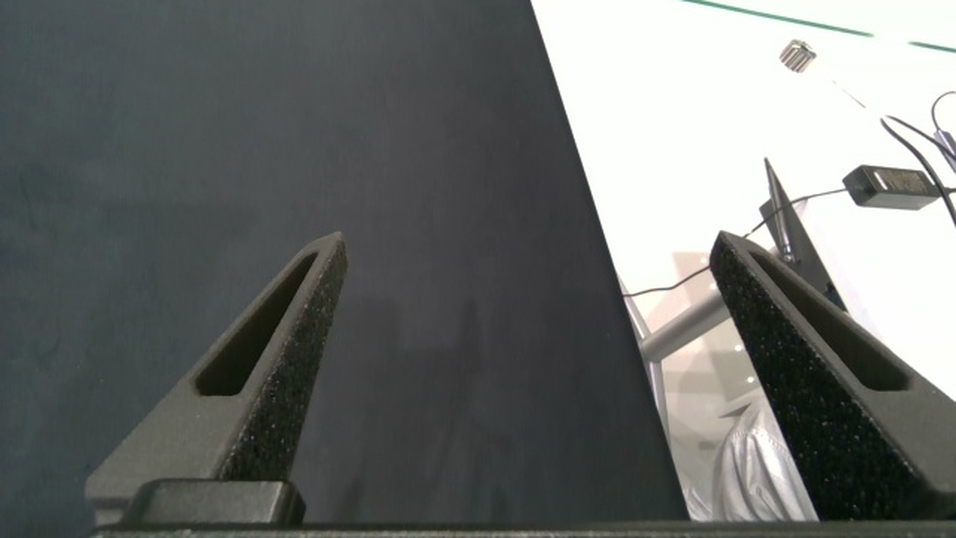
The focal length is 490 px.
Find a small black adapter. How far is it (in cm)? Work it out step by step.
Position in the image: (885, 187)
Edges: (889, 206), (892, 169)
Size in the image = √((892 - 889)² + (206 - 169)²) = 37 px
Real size ≈ 5.1 cm
Distance = focal length × real size / size in the image = 490 × 5.1 / 37 = 67.5 cm
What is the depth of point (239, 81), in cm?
47.2
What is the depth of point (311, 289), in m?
0.101
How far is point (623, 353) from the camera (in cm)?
42.6
